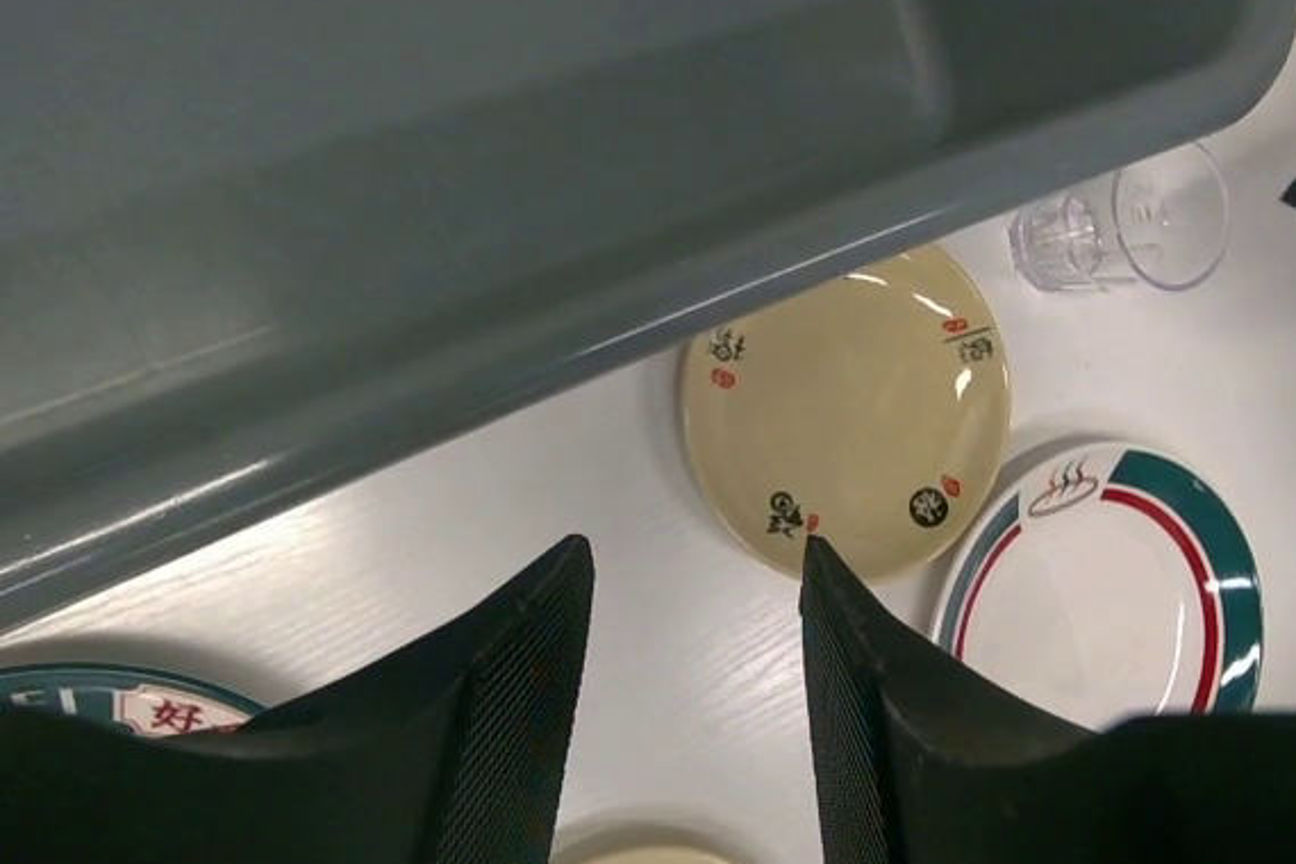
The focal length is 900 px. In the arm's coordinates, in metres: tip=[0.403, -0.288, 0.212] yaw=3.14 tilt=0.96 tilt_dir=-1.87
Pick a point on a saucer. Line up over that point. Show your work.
Saucer: pixel (1103, 596)
Going straight down, the gripper lands at: (511, 504)
Offset right in the image ~ 0.284 m
Offset up in the image ~ -0.048 m
Image right, in the arm's axes = (cos(yaw), sin(yaw)) = (cos(3.14), sin(3.14)) = (-1.000, 0.002)
Image up, in the arm's axes = (-sin(yaw), cos(yaw)) = (-0.002, -1.000)
Move = offset right * image right + offset up * image up = 0.284 * (-1.000, 0.002) + (-0.048) * (-0.002, -1.000) = (-0.284, 0.049) m
Goal = tip + move = (0.403, -0.288) + (-0.284, 0.049) = (0.119, -0.239) m
Distance to move = sqrt((-0.284)**2 + 0.049**2) = 0.288 m
Lined up to begin with (within 0.02 m)? 0.288 >= 0.02, so no
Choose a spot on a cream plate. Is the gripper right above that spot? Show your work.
Cream plate: pixel (846, 414)
Going straight down, the gripper lands at: (511, 504)
Offset right in the image ~ 0.139 m
Offset up in the image ~ 0.037 m
Image right, in the arm's axes = (cos(yaw), sin(yaw)) = (cos(3.14), sin(3.14)) = (-1.000, 0.002)
Image up, in the arm's axes = (-sin(yaw), cos(yaw)) = (-0.002, -1.000)
Move = offset right * image right + offset up * image up = 0.139 * (-1.000, 0.002) + 0.037 * (-0.002, -1.000) = (-0.139, -0.037) m
Goal = tip + move = (0.403, -0.288) + (-0.139, -0.037) = (0.264, -0.325) m
Distance to move = sqrt((-0.139)**2 + (-0.037)**2) = 0.144 m
Lined up (within 0.02 m)? 0.144 >= 0.02, so no
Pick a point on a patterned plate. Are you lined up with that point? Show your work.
Patterned plate: pixel (133, 699)
Going straight down, the gripper lands at: (511, 504)
Offset right in the image ~ -0.118 m
Offset up in the image ~ -0.059 m
Image right, in the arm's axes = (cos(yaw), sin(yaw)) = (cos(3.14), sin(3.14)) = (-1.000, 0.002)
Image up, in the arm's axes = (-sin(yaw), cos(yaw)) = (-0.002, -1.000)
Move = offset right * image right + offset up * image up = -0.118 * (-1.000, 0.002) + (-0.059) * (-0.002, -1.000) = (0.118, 0.059) m
Goal = tip + move = (0.403, -0.288) + (0.118, 0.059) = (0.521, -0.229) m
Distance to move = sqrt(0.118**2 + 0.059**2) = 0.132 m
Lined up (within 0.02 m)? 0.132 >= 0.02, so no
